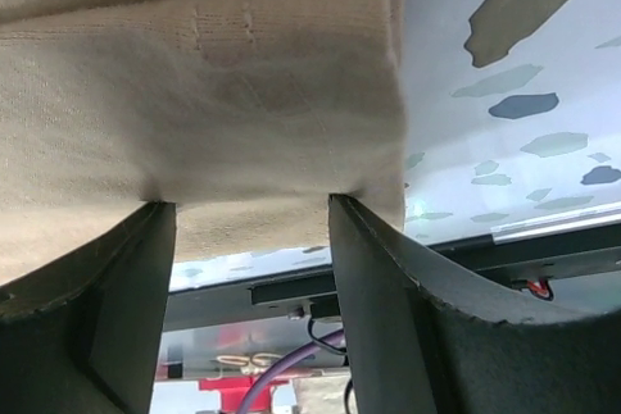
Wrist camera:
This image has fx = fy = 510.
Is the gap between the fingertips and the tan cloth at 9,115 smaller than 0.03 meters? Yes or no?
no
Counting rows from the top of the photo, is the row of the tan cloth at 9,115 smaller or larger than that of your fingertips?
smaller
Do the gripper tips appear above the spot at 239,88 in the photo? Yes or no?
no
